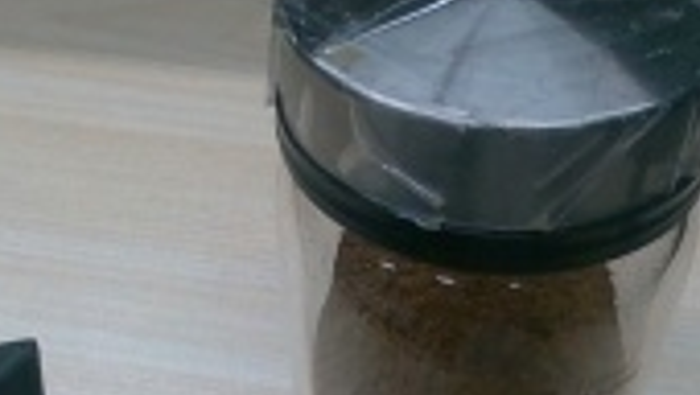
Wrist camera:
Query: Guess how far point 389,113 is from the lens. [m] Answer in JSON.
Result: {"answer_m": 0.098}
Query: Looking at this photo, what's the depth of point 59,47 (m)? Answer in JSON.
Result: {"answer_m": 0.334}
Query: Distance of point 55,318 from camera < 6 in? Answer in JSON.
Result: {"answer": false}
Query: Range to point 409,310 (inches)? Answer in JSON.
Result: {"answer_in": 4.6}
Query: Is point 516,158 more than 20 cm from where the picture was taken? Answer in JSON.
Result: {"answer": false}
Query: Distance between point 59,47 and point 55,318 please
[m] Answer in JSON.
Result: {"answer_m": 0.134}
